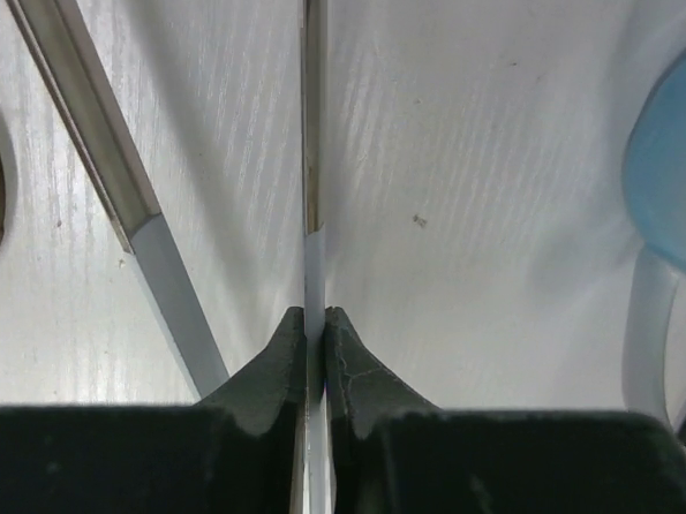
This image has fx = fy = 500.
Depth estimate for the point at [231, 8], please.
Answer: Roughly 123 millimeters from the viewpoint.
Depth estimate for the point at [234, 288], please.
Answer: Roughly 159 millimeters from the viewpoint.
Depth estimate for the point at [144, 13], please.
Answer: Roughly 121 millimeters from the viewpoint.
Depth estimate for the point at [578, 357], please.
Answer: Roughly 195 millimeters from the viewpoint.
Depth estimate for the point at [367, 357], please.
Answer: Roughly 102 millimeters from the viewpoint.
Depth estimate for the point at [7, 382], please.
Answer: Roughly 163 millimeters from the viewpoint.
